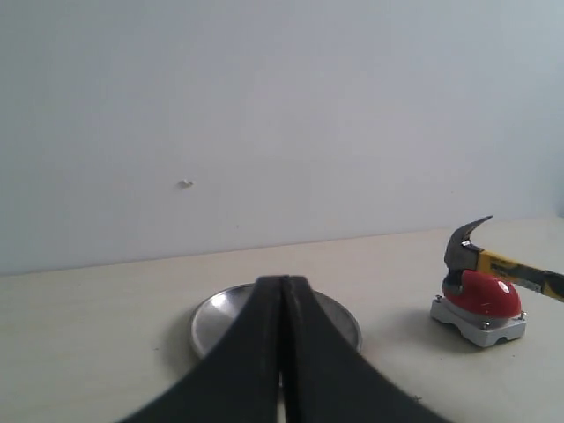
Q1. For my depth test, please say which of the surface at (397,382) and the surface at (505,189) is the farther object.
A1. the surface at (505,189)

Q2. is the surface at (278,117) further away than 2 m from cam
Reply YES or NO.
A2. NO

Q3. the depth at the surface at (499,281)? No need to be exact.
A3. roughly 0.54 m

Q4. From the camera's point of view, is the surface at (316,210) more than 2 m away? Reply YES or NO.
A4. NO

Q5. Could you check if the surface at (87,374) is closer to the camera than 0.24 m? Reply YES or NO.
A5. NO

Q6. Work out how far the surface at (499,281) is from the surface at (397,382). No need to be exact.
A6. roughly 0.19 m

